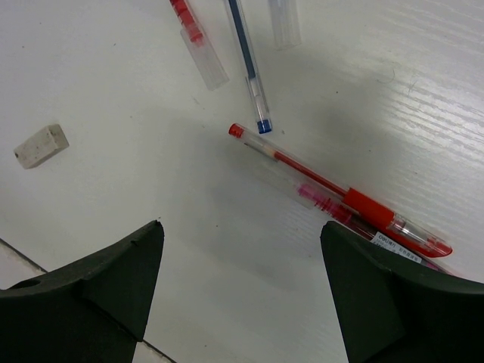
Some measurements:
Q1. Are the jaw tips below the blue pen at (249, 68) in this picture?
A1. Yes.

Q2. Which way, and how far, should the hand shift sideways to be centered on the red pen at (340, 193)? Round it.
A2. 6 centimetres to the right, approximately.

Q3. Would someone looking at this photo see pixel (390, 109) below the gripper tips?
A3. No.

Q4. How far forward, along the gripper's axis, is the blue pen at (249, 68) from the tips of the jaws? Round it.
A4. Around 9 centimetres to go.

